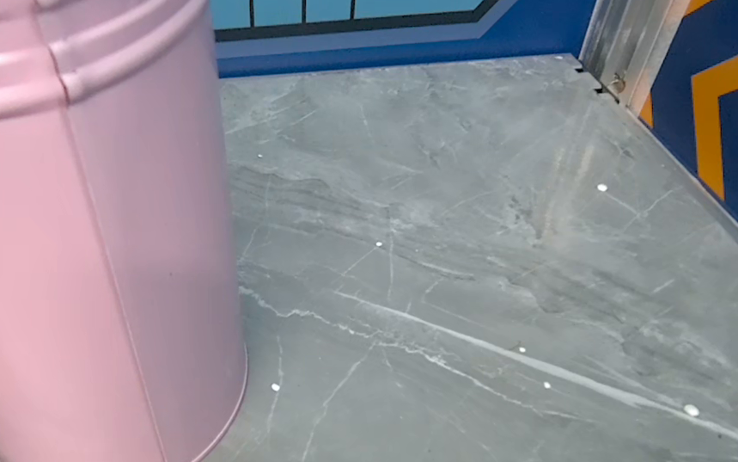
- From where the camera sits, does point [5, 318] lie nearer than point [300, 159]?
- yes
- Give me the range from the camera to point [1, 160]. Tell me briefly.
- The range from the camera to point [1, 160] is 10.1 cm.
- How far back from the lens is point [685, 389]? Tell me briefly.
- Point [685, 389] has a depth from the camera of 24.5 cm.
